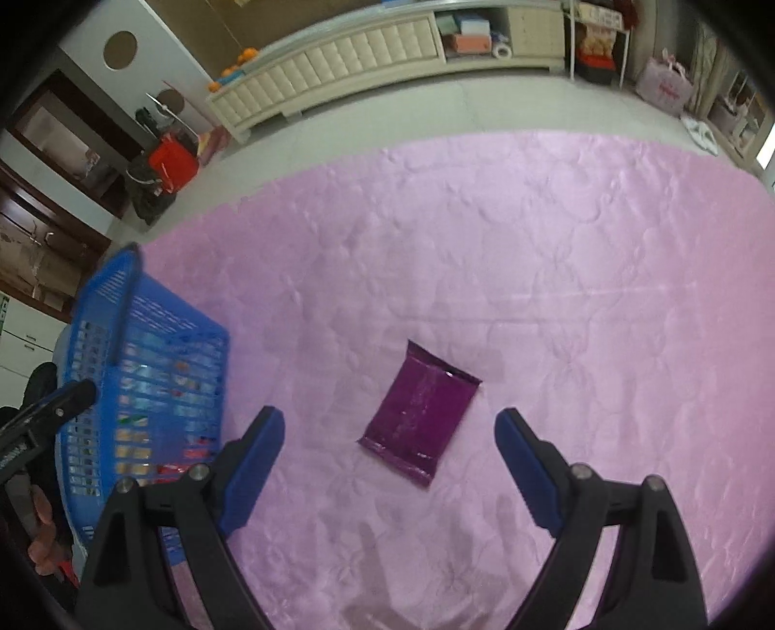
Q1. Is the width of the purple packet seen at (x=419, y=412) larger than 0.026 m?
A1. yes

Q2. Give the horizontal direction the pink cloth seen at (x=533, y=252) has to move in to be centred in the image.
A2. left

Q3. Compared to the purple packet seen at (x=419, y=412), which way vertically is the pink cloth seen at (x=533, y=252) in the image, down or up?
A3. up

